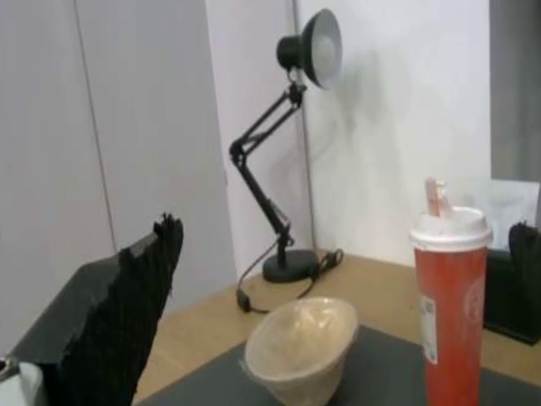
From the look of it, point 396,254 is 3.1 ft from the camera.
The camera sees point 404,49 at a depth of 2.9 ft.
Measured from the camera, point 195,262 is 4.5 ft away.
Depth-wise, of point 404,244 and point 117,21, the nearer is point 404,244.
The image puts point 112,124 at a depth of 4.0 ft.
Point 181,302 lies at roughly 4.5 ft from the camera.
